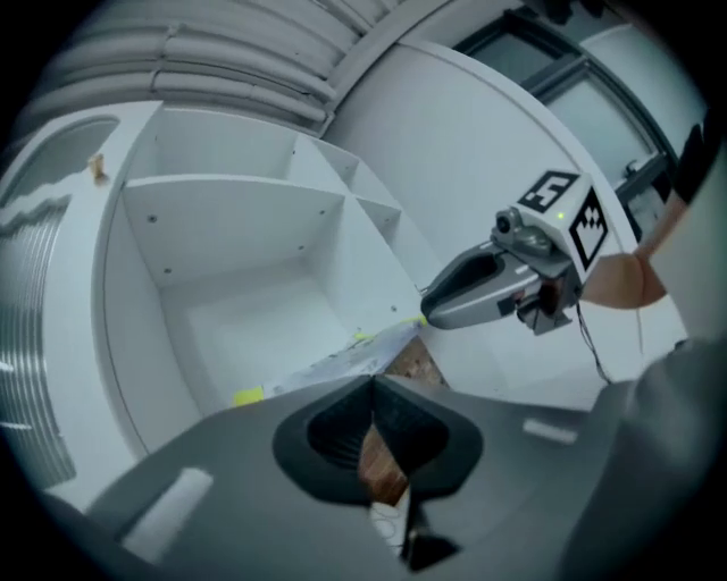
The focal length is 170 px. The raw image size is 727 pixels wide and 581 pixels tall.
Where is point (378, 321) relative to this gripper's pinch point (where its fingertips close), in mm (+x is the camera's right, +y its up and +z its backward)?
(17, -23, -283)

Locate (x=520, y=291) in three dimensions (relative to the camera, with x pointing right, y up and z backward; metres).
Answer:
(0.116, -0.002, -0.105)

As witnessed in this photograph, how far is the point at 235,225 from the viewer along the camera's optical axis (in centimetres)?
25.3

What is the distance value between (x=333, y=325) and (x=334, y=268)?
0.512ft

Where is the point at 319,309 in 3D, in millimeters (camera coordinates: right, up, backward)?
(-132, -56, -461)

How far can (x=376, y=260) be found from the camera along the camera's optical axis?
365 millimetres

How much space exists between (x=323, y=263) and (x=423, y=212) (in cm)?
61.1

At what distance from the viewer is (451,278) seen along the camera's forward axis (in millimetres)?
172

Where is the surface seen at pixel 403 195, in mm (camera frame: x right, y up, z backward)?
(190, 496, -837)

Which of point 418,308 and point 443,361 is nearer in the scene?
point 418,308

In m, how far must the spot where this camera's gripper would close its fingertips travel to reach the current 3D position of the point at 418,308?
0.241

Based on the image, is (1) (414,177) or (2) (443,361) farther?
(1) (414,177)

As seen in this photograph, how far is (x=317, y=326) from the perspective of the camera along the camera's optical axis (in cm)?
43.2

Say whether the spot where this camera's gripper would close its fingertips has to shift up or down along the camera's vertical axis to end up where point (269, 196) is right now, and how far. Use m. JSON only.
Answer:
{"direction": "up", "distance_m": 0.212}

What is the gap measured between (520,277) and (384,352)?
0.455ft

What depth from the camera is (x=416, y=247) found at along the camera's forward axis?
23.00 inches

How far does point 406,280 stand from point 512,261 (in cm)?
22.6

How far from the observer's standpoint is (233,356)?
27.6 cm

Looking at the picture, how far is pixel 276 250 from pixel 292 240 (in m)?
0.048

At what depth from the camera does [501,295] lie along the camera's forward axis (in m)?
0.112

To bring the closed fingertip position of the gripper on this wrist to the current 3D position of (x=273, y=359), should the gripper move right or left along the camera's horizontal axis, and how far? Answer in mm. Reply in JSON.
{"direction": "left", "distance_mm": 211}

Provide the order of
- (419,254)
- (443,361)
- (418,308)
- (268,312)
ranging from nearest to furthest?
(418,308), (268,312), (419,254), (443,361)

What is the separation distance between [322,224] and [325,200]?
7.7cm

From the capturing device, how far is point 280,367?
328 mm

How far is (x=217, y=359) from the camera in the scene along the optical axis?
254 mm

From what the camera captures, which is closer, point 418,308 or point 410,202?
point 418,308

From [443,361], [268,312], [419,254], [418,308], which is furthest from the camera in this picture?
[443,361]
